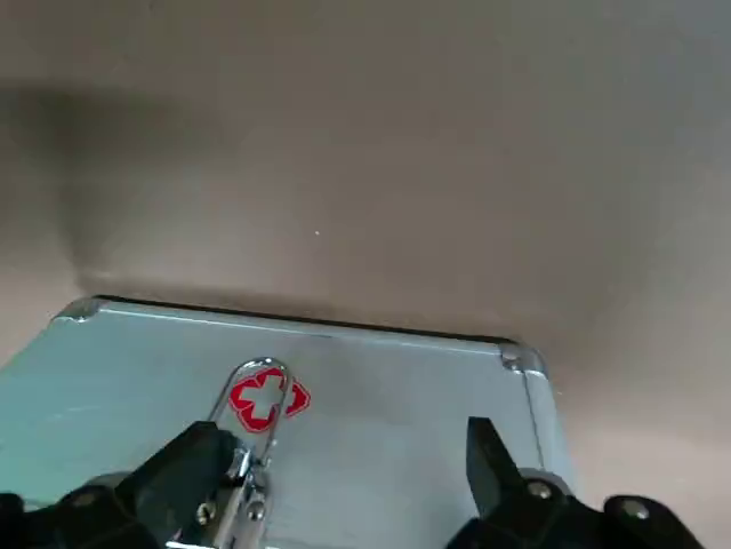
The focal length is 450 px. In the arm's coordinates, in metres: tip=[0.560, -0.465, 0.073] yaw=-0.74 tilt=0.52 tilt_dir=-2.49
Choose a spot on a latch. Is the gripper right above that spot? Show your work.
Latch: pixel (247, 468)
Where the gripper would land: (367, 298)
Error right in the image ~ -0.029 m
Error up in the image ~ -0.001 m
Image right, in the arm's axes = (cos(yaw), sin(yaw)) = (cos(-0.74), sin(-0.74)) = (0.738, -0.674)
Image up, in the arm's axes = (-sin(yaw), cos(yaw)) = (0.674, 0.738)
Move = error right * image right + error up * image up = -0.029 * (0.738, -0.674) + (-0.001) * (0.674, 0.738) = (-0.022, 0.019) m
New position = tip + move = (0.560, -0.465) + (-0.022, 0.019) = (0.538, -0.446) m
Length of the move = sqrt((-0.022)**2 + 0.019**2) = 0.029 m
Lined up (within 0.02 m)? 0.029 >= 0.02, so no
